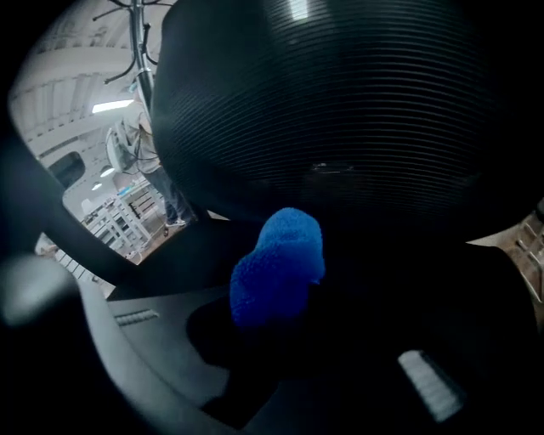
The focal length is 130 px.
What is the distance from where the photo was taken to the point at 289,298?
6.4cm

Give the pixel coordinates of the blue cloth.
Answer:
(280,263)

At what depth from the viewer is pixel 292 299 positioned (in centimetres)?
6.4

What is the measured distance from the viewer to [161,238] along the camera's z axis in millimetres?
1320

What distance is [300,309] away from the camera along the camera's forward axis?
63 mm

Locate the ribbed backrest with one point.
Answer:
(340, 102)

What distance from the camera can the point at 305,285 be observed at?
68mm

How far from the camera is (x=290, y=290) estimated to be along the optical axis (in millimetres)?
65
